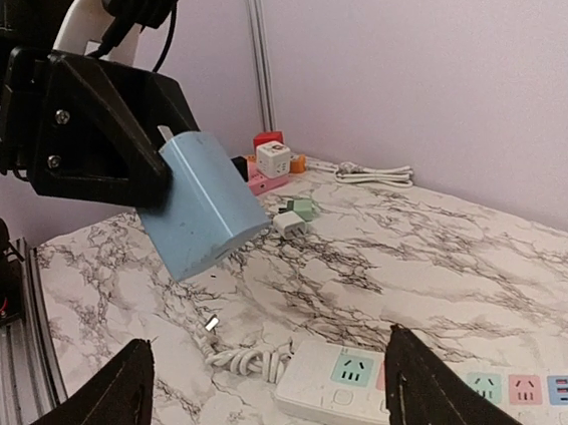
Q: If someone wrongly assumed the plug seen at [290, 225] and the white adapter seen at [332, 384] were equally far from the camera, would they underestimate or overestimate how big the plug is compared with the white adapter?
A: underestimate
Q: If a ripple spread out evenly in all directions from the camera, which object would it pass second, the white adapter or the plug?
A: the plug
